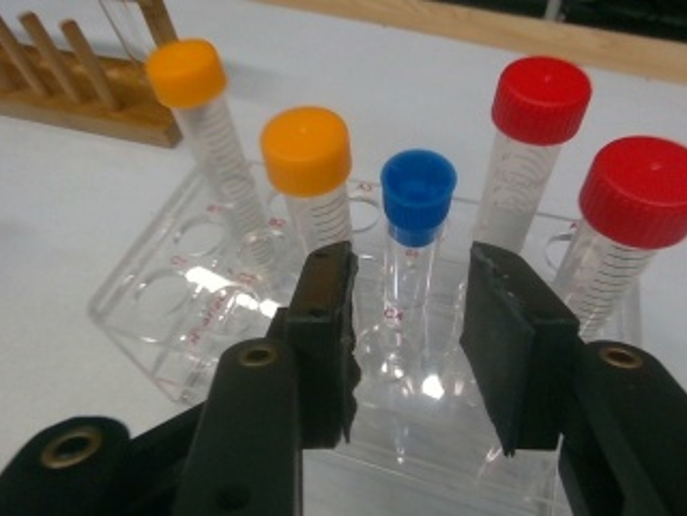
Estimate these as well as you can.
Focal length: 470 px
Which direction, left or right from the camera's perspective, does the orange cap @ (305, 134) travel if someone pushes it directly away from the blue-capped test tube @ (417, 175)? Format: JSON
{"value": "left"}
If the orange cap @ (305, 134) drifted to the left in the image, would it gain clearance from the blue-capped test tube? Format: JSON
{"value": "yes"}
